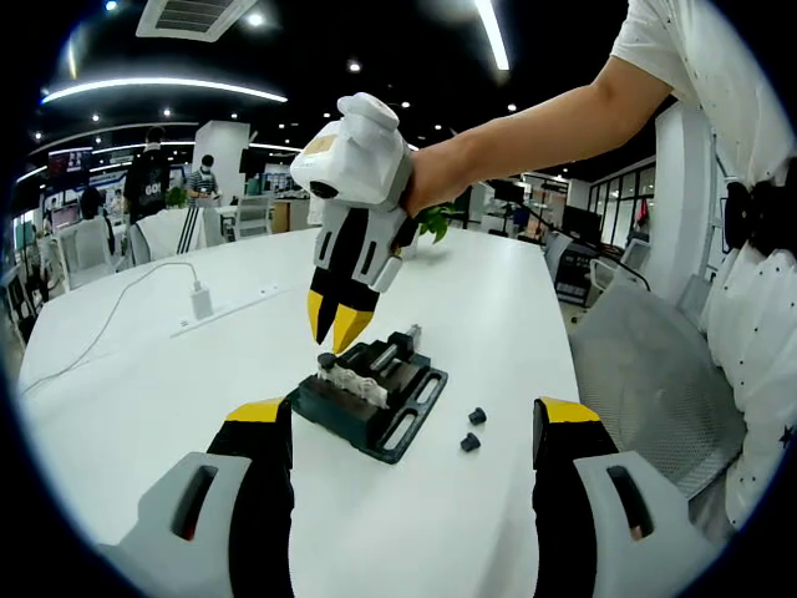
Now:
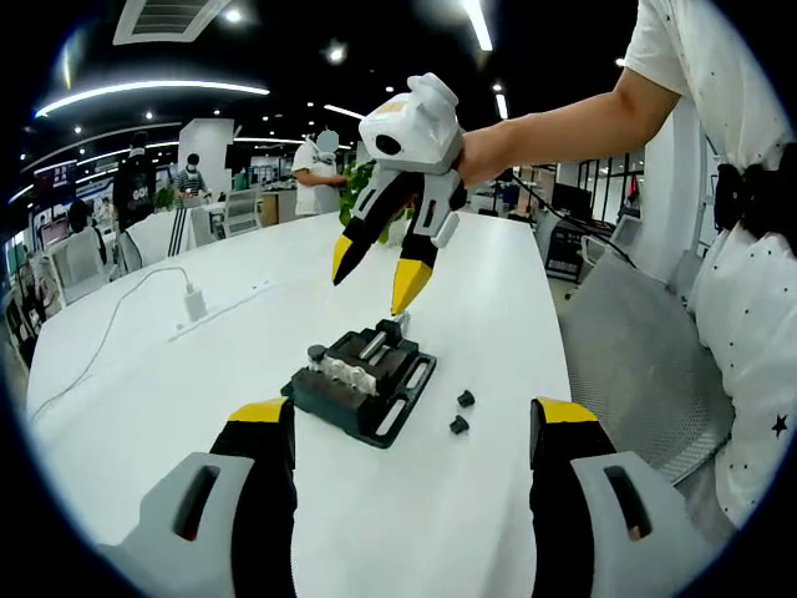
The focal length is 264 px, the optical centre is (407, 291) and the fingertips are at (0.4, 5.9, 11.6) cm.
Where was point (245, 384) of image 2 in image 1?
[249, 387]
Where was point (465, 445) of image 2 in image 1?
[475, 461]
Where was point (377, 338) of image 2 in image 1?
[389, 350]
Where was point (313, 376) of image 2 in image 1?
[321, 385]
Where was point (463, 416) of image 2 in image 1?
[475, 434]
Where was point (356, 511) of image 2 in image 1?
[361, 526]
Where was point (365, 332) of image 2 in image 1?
[376, 343]
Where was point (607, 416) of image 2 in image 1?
[616, 437]
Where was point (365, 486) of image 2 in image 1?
[371, 499]
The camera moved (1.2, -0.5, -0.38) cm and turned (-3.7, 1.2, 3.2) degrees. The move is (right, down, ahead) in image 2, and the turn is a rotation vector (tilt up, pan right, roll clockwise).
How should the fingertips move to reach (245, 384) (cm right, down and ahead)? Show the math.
Match in image 1: (249, 387)
Lens distortion: too large to triangulate
Depth by eye ≈ 26.7 cm
Right of the camera ≈ -20.1 cm
Down from the camera ≈ 11.6 cm
From the fingertips = (right, down, depth) - fingertips = (-20.1, 11.6, 26.7) - (0.4, 5.9, 11.6) = (-20.5, 5.7, 15.1) cm
Between the fingers? no
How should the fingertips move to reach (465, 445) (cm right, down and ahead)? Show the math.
Match in image 1: (475, 461)
Lens distortion: too large to triangulate
Depth by eye ≈ 22.3 cm
Right of the camera ≈ 5.7 cm
Down from the camera ≈ 15.2 cm
From the fingertips = (right, down, depth) - fingertips = (5.7, 15.2, 22.3) - (0.4, 5.9, 11.6) = (5.3, 9.3, 10.7) cm
Between the fingers? no
